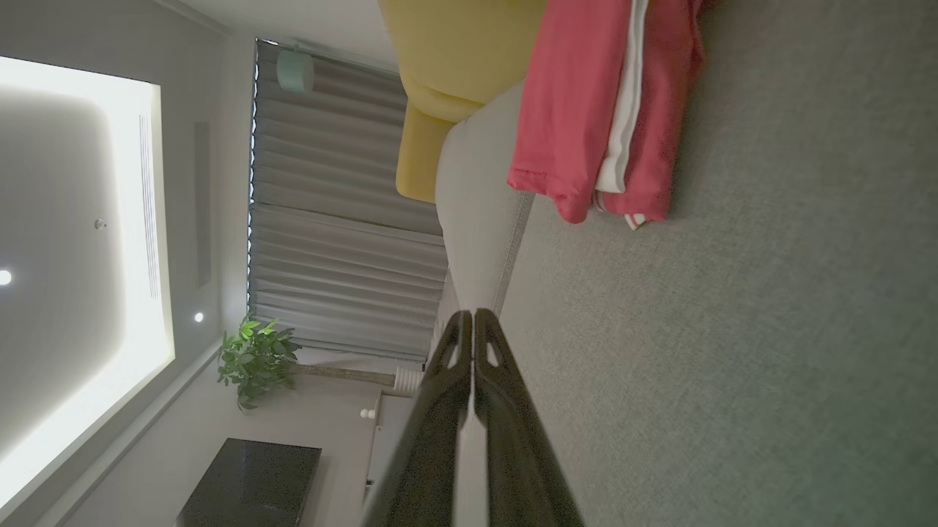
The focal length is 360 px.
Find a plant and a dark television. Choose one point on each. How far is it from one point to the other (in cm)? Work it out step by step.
Plant: at (255, 352), depth ≈ 320.1 cm
Dark television: at (252, 489), depth ≈ 239.3 cm
Gap in the image plane ≈ 91.4 cm
Depth gap = 320.1 - 239.3 = 80.8 cm
Straight-line distance = √(gap in the image plane² + depth gap²) = √(91.4² + 80.8²) = 122.0 cm
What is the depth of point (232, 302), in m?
3.86
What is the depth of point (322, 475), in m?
2.70
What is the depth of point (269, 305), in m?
3.93
